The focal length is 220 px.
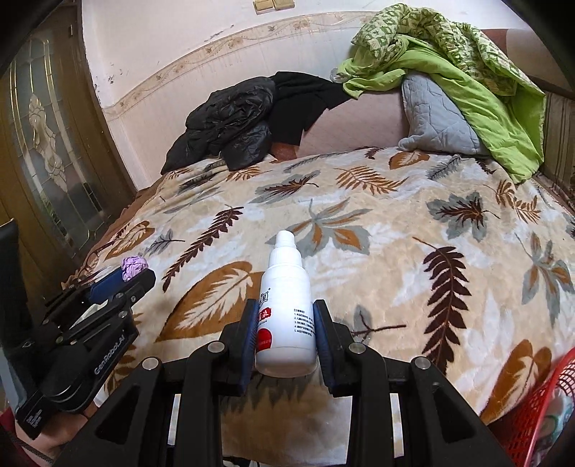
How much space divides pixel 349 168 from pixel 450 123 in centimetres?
34.4

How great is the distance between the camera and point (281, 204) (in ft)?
1.36

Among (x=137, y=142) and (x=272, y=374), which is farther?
(x=137, y=142)

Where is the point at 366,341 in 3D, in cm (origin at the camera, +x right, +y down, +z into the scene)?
(7.4, 8.3, 17.5)

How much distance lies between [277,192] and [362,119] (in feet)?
1.34

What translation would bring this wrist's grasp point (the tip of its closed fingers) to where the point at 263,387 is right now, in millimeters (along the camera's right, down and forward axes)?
(-18, 85, 36)

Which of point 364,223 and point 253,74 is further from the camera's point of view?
point 253,74

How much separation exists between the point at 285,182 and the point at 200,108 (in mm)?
572

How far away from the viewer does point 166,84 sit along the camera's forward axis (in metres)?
0.74

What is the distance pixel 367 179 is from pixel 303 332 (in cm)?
40.4

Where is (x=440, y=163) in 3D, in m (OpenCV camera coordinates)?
(0.392, -0.211, 0.418)

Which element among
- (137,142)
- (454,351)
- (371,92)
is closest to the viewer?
(454,351)

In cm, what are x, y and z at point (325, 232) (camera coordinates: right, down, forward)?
(6.1, -2.3, 31.9)

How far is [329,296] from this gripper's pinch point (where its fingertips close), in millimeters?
107

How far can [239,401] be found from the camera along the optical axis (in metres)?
0.16

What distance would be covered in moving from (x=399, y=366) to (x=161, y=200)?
2.353 ft

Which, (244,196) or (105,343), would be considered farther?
(244,196)

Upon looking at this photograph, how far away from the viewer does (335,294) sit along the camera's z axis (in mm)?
226

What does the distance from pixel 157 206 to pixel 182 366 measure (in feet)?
2.14

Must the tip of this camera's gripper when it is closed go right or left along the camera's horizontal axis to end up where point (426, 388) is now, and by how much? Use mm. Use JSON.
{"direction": "right", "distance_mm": 48}

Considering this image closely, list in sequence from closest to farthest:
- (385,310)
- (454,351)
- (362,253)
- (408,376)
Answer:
(408,376) → (454,351) → (385,310) → (362,253)

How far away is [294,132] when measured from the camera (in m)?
0.64

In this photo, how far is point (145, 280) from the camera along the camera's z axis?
0.16 m

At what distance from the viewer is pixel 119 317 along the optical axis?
0.11 m

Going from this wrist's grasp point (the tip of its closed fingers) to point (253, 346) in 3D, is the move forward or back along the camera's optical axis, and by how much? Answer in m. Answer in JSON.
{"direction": "back", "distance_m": 0.038}

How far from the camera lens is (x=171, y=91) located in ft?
2.54

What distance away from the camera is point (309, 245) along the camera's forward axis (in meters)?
0.30
